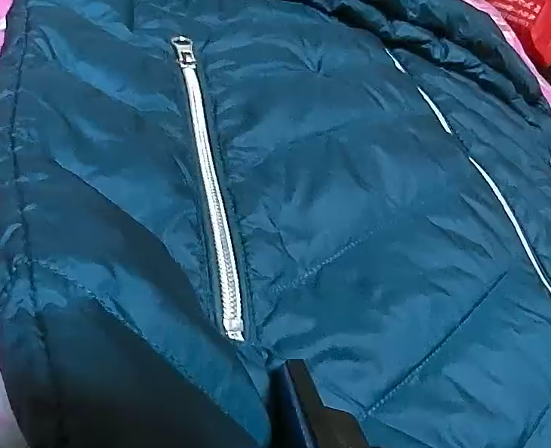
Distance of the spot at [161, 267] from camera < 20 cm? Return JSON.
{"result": true}
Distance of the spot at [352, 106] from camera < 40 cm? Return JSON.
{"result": true}
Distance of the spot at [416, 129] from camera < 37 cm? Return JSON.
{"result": true}
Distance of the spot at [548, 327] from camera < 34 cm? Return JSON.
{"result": true}
